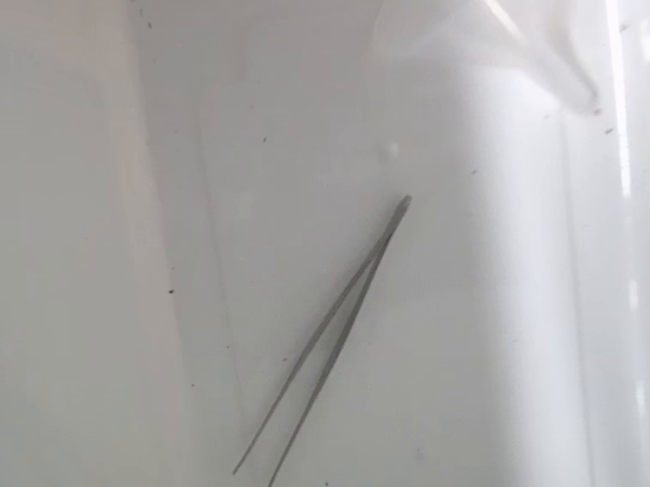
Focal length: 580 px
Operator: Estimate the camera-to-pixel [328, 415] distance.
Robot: around 22.6cm
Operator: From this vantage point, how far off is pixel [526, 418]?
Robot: around 23.2cm
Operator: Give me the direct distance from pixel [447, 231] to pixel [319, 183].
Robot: around 5.2cm
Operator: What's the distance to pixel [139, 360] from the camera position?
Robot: around 22.0cm
